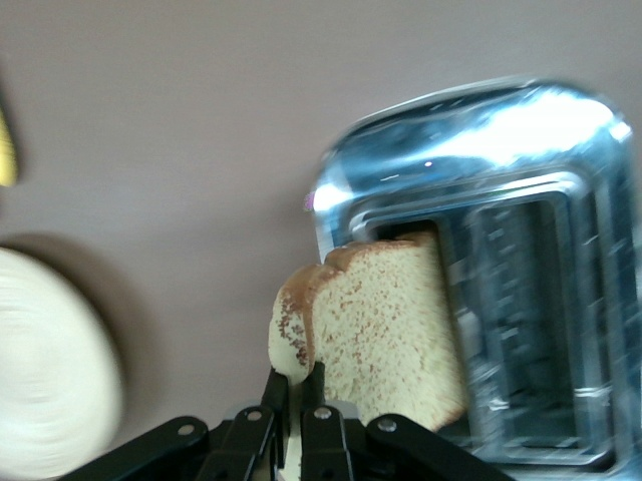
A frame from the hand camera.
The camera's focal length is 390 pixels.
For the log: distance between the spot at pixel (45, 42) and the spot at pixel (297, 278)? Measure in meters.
0.410 m
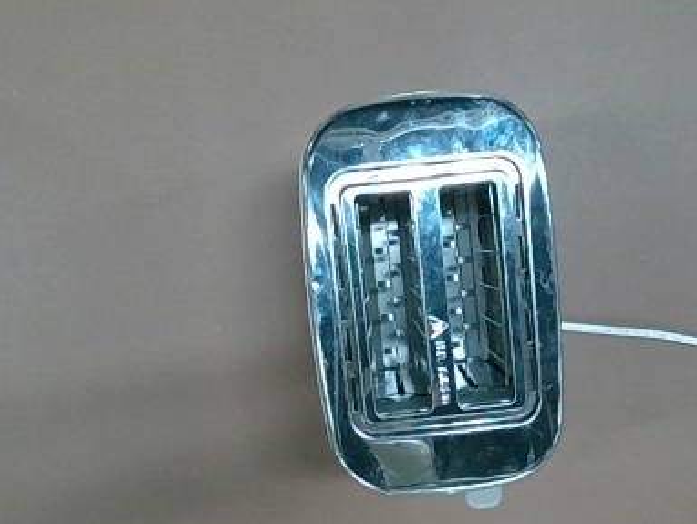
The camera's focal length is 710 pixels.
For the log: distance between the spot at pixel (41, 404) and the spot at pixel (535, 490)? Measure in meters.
0.446 m
